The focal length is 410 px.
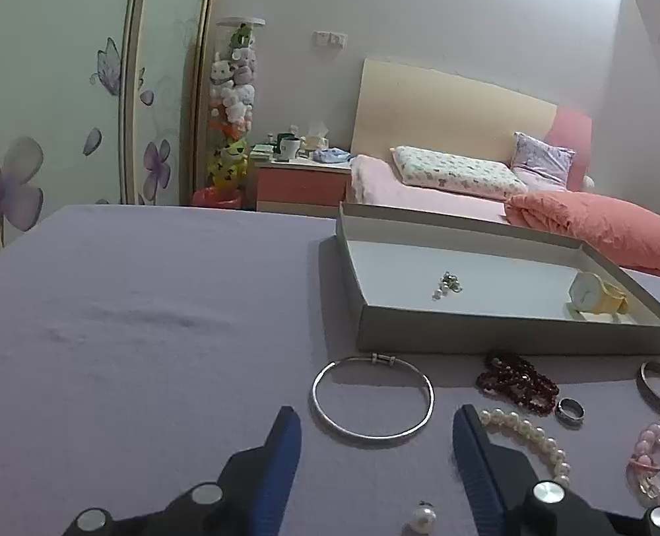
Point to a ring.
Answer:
(569, 412)

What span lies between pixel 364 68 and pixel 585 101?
1400 millimetres

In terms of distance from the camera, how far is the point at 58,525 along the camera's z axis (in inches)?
4.82

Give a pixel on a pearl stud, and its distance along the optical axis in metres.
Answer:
(423,519), 0.145 metres

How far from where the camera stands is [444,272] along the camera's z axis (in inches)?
14.84

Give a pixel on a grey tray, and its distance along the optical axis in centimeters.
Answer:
(512,333), 25.8 centimeters

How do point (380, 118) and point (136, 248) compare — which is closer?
point (136, 248)

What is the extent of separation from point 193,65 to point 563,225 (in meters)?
1.887

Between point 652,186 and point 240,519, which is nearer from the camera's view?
point 240,519

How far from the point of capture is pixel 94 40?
0.942m

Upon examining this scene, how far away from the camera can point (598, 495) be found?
15.7 cm

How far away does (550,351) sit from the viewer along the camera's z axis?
0.269 metres

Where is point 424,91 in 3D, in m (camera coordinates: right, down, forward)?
(0.480, -0.971, 2.016)

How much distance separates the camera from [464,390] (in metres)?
0.231

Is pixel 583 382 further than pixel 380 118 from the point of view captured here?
No

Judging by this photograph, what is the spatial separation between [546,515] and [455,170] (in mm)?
1932

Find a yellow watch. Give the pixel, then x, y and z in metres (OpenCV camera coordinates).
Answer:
(594, 292), at (0.245, 0.016, 0.319)

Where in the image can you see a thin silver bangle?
[373,399]

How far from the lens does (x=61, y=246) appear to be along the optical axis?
0.361 m

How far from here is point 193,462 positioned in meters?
0.169

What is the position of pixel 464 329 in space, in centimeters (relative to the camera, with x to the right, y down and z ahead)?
(8.8, 4.0, 25.3)

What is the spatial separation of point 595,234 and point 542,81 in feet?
4.631

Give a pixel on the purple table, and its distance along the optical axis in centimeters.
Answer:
(116,317), 26.5 centimeters
